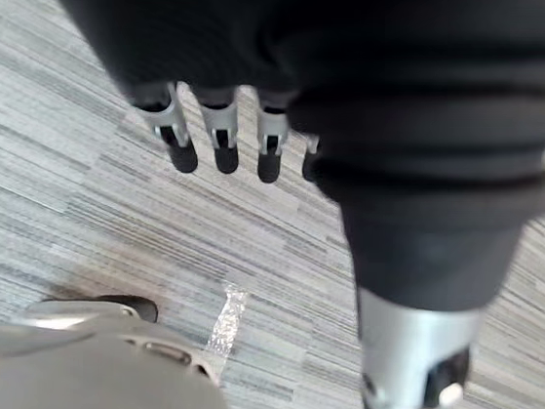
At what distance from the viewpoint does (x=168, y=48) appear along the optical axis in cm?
7.2

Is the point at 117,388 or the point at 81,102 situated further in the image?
the point at 81,102

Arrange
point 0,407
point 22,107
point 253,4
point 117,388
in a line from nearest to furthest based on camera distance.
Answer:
point 253,4
point 0,407
point 117,388
point 22,107

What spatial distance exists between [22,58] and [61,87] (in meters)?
0.076

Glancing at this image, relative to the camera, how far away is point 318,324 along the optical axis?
643 millimetres

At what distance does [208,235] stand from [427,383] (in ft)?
1.771

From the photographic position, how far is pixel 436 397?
75 millimetres

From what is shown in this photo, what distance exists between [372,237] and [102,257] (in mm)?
554

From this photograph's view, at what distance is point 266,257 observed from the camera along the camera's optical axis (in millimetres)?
626

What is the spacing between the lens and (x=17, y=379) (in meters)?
0.140

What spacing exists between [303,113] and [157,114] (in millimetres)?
90

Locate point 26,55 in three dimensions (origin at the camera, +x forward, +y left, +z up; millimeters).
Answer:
(523, 434, 262)

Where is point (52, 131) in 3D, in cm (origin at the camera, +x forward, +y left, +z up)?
(51.3, 38.6, 12.7)

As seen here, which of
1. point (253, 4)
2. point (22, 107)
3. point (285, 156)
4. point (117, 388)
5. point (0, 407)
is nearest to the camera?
point (253, 4)

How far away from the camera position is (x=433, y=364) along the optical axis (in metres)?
0.072

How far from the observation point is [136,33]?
0.225 feet

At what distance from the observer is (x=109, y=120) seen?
555 millimetres

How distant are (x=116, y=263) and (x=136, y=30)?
1.739 ft

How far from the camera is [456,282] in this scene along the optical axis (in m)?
0.063

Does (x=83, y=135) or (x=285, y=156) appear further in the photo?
(x=285, y=156)

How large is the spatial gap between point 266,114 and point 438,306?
0.112m

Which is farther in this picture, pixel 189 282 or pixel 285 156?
pixel 285 156

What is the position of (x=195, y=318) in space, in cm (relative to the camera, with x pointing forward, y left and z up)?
(54.5, 15.0, -22.0)
